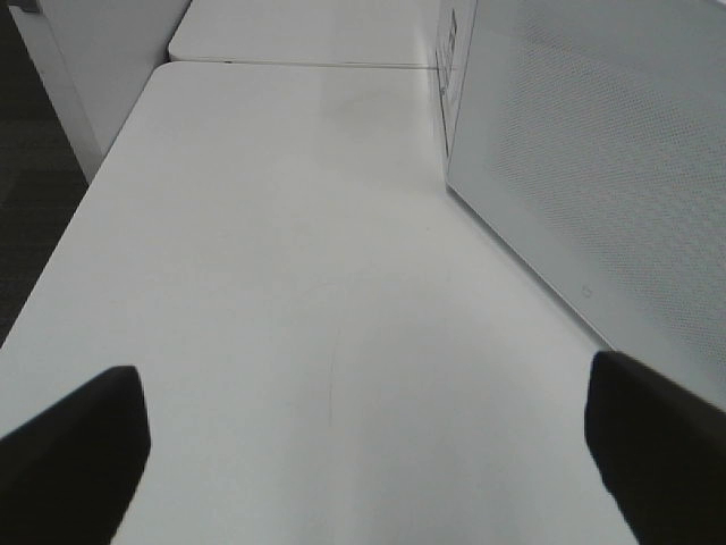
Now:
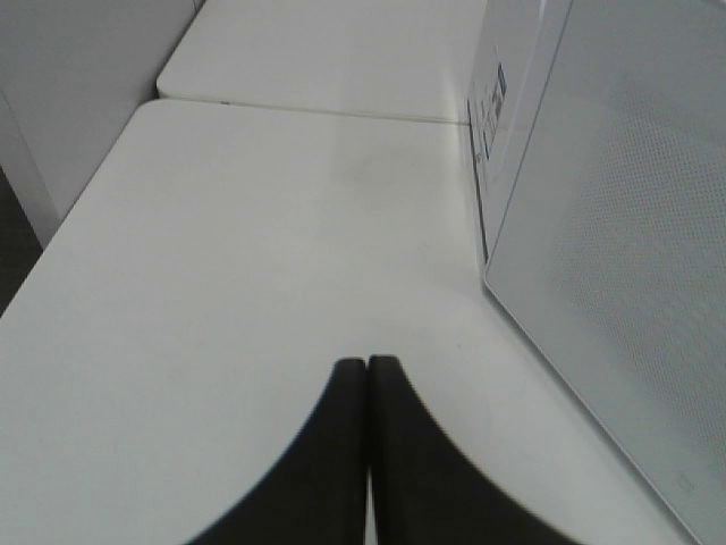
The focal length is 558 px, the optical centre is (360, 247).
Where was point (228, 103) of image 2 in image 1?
[231, 62]
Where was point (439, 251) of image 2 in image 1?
[412, 166]
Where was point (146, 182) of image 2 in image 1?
[169, 125]
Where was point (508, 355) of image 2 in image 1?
[466, 235]
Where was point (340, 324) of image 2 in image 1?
[334, 220]
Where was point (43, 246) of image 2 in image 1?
[89, 179]
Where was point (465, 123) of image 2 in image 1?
[434, 67]
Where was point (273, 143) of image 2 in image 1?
[272, 91]
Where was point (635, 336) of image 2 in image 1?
[547, 191]
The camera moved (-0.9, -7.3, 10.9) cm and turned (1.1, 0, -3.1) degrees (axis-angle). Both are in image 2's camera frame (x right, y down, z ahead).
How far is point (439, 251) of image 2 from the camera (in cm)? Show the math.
In image 1: (412, 166)
Lens distortion: small
Corrected for the turn = (412, 166) rotated by (-1.1, 0, 3.1) degrees = (416, 180)
Shift in y = 180 - 251 = -71 px
Pixels from centre = 180 - 247 = -67 px
Depth = (focal length × move down - pixels from centre × move ahead) / shift = (558 × (-7.3) - (-67) × 10.9) / (-71) = (-4073.4 - (-730.3)) / (-71) = -3343.1 / (-71) = 47.1 cm
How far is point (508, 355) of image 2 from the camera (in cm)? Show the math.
In image 1: (466, 235)
Lens distortion: small
Corrected for the turn = (466, 235) rotated by (-1.1, 0, 3.1) degrees = (466, 251)
Shift in y = 251 - 355 = -104 px
Pixels from centre = 251 - 247 = 4 px
Depth = (focal length × move down - pixels from centre × move ahead) / shift = (558 × (-7.3) - 4 × 10.9) / (-104) = (-4073.4 - 43.6) / (-104) = -4117 / (-104) = 39.6 cm
